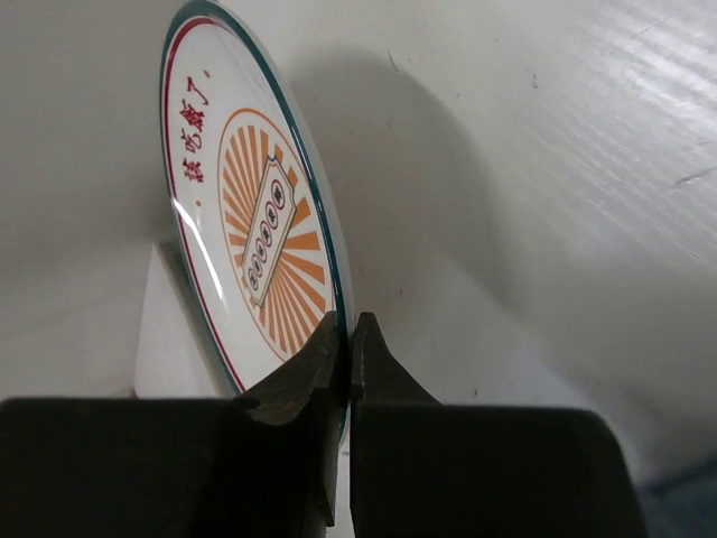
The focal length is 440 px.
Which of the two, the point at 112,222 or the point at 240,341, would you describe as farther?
the point at 112,222

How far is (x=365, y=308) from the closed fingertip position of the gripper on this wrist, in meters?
0.060

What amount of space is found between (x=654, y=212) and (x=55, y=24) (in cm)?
34.4

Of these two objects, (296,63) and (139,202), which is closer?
(296,63)

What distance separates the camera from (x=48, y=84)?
297 millimetres

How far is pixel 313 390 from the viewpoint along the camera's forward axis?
0.265 ft

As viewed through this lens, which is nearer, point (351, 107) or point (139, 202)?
point (351, 107)

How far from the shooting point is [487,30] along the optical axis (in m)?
0.143

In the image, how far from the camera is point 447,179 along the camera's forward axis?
0.534 feet

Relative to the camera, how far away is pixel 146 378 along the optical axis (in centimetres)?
54.0

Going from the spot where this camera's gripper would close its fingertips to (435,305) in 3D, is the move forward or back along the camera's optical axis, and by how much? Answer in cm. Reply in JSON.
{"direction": "forward", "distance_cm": 2.6}

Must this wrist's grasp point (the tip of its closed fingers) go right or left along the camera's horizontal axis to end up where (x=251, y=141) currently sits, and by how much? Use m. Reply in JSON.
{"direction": "left", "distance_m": 0.044}

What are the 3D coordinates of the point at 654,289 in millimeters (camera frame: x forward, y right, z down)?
(115, 75, 6)

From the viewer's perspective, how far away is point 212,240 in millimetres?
255

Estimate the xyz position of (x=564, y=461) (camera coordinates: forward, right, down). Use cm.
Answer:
(3.0, 1.4, 1.4)

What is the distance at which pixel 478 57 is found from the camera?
0.146m

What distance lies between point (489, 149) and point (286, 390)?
0.107 m

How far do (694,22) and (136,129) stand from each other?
363mm

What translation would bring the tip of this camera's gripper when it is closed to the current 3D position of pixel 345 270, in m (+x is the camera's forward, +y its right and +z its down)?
(-0.023, -0.001, -0.018)

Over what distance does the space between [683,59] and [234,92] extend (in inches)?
6.09

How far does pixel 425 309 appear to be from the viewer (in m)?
0.179

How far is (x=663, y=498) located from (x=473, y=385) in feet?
0.216

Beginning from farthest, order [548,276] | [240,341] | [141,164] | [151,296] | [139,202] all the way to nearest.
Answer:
[151,296] → [139,202] → [141,164] → [240,341] → [548,276]

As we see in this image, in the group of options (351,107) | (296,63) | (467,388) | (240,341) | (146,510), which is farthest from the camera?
(240,341)

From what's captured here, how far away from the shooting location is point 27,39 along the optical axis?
27.3 centimetres

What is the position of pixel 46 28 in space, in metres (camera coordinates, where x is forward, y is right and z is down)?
(0.273, -0.202, -0.149)

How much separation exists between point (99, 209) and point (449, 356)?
35.4 centimetres
